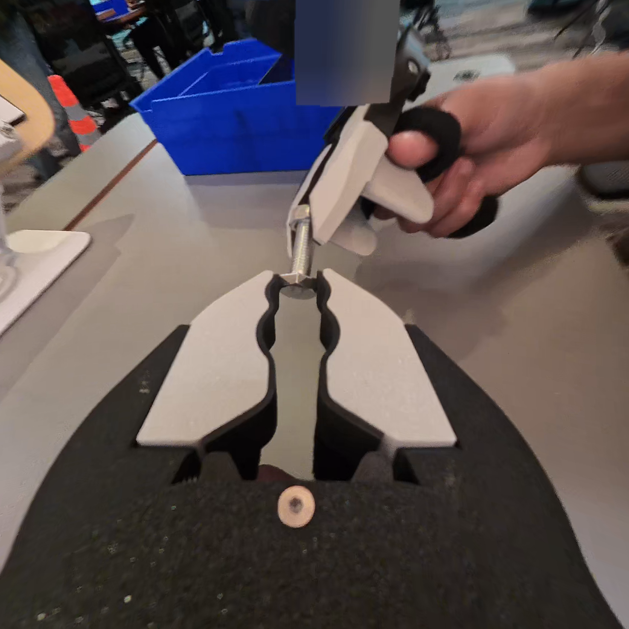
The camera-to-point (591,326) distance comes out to twenty-one centimetres.
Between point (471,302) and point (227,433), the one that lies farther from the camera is point (471,302).
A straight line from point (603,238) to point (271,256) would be twenty-seven centimetres long.
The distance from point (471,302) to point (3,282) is forty-nine centimetres.
